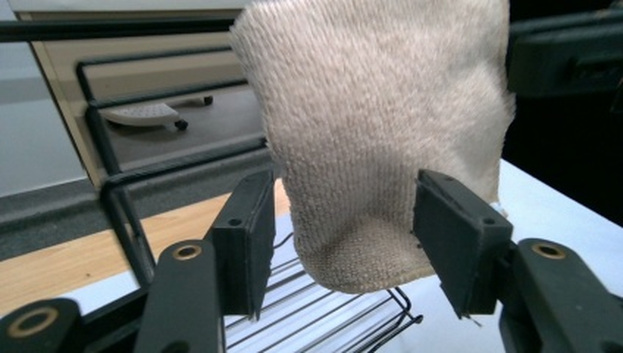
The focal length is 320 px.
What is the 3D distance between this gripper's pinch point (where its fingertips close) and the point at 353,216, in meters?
0.036

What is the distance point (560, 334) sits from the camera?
0.154ft

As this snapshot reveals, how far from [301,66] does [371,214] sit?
0.073 m

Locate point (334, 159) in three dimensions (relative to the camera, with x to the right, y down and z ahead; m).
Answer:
(0.009, -0.007, 0.130)

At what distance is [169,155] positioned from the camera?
1561mm

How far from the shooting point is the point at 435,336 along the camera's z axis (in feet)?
1.093

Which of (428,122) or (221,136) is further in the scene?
(221,136)

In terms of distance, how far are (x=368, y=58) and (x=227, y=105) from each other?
6.659 feet

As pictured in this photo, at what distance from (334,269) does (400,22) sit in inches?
4.49

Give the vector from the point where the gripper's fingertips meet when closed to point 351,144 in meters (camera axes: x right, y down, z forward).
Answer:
(0.007, -0.020, 0.015)

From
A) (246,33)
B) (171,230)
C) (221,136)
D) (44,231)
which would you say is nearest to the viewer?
(246,33)

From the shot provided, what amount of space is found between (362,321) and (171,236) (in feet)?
0.876

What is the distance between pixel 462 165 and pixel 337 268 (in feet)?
0.252

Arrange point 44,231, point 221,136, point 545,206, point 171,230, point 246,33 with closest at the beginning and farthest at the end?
point 246,33 < point 171,230 < point 545,206 < point 44,231 < point 221,136

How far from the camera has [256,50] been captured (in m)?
0.116

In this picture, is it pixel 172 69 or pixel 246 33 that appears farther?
pixel 172 69

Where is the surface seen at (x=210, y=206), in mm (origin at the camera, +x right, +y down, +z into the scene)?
(-151, 45, 477)

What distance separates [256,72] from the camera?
0.118 metres

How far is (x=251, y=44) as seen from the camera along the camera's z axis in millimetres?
115

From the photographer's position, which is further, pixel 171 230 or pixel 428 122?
pixel 171 230

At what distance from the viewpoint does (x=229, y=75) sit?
1408 millimetres

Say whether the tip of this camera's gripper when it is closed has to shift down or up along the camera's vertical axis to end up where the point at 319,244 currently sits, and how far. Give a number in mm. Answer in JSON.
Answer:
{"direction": "down", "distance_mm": 25}

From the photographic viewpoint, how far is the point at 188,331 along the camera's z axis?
0.160 feet

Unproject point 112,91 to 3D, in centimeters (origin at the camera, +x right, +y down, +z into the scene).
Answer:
(-74.6, -31.7, 118.4)

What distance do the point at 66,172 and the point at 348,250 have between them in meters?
1.430

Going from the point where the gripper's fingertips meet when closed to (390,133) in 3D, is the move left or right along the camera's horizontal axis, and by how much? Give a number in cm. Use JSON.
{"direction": "right", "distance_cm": 2.2}

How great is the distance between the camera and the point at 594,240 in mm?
471
